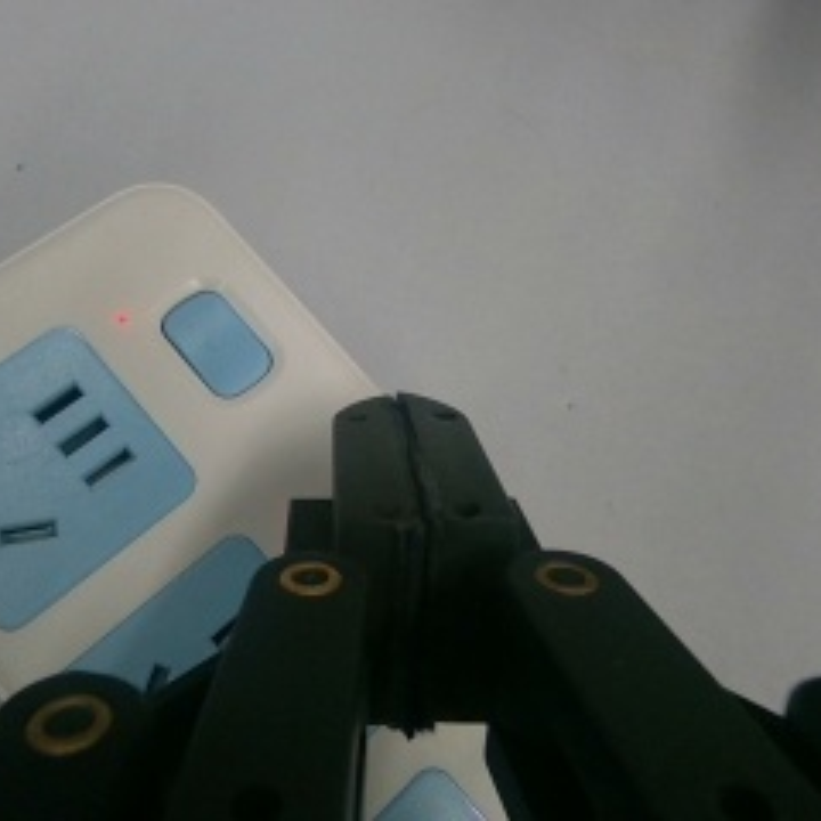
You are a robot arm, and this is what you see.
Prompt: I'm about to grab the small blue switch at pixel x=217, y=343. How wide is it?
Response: 1.1 cm

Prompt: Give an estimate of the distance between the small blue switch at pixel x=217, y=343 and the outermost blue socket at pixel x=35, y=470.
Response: 3.3 cm

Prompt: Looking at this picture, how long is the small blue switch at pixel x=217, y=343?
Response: 1.7 cm

